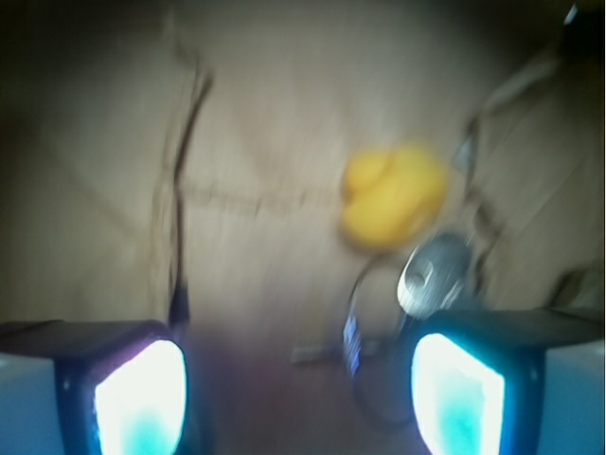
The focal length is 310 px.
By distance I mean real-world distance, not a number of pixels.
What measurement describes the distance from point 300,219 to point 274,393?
0.189ft

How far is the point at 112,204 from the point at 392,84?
104mm

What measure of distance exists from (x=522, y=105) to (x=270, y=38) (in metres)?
0.095

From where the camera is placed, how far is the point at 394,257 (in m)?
0.107

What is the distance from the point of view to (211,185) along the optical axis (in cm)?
10.2

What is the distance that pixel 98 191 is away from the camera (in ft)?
0.318

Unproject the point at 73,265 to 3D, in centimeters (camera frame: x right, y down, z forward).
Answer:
(-6.7, 1.1, 9.5)

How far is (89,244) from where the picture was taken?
0.313 feet

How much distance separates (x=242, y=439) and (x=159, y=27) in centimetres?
14.1

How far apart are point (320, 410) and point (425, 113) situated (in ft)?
0.360

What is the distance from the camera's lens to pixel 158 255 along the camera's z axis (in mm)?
94

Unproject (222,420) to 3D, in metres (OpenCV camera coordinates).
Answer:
(-0.021, 0.061, 0.098)

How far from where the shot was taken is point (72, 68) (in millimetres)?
99

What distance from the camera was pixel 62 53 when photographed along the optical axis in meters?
0.099

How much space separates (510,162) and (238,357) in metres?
0.118

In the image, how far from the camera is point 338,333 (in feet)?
0.339

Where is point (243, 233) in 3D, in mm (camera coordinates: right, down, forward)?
(-14, 1, 102)

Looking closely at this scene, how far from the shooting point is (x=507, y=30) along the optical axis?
112mm
